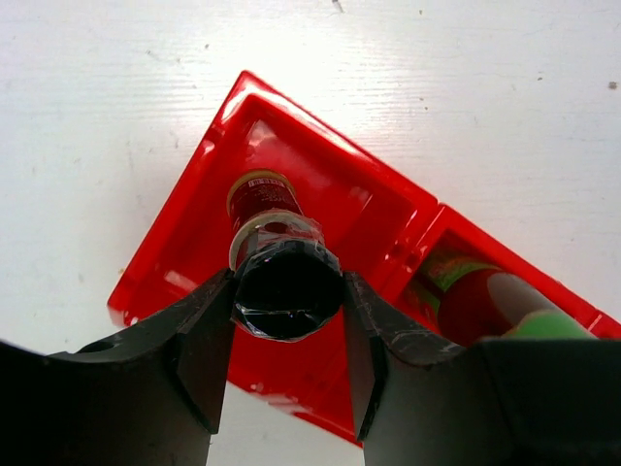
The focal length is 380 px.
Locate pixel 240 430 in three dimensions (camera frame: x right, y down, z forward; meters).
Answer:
(-0.052, 0.160, 0.313)

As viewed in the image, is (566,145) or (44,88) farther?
(566,145)

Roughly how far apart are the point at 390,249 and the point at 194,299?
0.125m

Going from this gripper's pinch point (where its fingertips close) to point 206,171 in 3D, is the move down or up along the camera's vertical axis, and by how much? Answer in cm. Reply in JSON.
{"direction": "up", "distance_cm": 4.9}

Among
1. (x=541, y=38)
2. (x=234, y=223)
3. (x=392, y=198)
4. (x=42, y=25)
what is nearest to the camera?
(x=234, y=223)

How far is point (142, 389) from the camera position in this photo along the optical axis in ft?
0.210

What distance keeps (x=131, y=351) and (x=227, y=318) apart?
0.197 feet

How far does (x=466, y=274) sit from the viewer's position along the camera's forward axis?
0.673 feet

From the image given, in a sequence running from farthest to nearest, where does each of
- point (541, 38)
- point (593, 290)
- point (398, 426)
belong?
1. point (593, 290)
2. point (541, 38)
3. point (398, 426)

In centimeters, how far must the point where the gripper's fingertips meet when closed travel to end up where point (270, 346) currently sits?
15.0

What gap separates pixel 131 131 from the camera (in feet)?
0.833

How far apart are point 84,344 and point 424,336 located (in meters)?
0.287

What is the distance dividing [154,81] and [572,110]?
0.294 m

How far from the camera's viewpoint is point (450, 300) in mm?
200

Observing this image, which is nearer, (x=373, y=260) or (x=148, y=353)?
(x=148, y=353)

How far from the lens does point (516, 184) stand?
282 mm

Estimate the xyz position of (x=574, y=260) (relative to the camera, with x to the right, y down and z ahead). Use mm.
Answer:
(217, 19, 300)

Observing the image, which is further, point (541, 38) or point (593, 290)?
point (593, 290)

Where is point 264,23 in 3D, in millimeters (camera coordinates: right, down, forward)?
(-25, -138, 245)

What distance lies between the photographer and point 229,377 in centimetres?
25.5

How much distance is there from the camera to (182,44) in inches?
9.60

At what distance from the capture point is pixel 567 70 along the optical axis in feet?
0.871

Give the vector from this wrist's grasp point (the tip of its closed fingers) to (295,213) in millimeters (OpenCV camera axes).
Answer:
(2, -27, 14)

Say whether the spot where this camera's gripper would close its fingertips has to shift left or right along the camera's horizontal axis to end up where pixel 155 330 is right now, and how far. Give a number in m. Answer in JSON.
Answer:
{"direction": "left", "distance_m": 0.028}

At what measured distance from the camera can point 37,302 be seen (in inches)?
10.86

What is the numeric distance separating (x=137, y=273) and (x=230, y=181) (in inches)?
3.73
